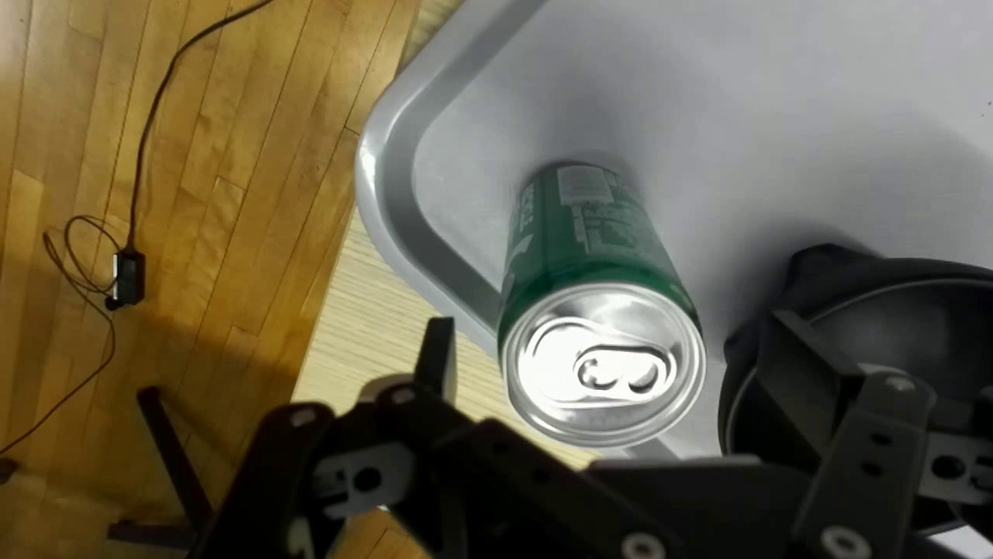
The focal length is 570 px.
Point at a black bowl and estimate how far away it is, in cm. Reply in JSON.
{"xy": [924, 310], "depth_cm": 22.3}
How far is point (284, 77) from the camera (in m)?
0.945
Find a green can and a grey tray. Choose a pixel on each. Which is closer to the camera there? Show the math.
Green can: pixel (598, 225), depth ≈ 16.5 cm
Grey tray: pixel (776, 94), depth ≈ 21.3 cm
Compare the depths: 16.5 < 21.3
Closer to the camera: green can
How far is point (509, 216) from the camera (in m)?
0.243
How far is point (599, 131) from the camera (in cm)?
22.4
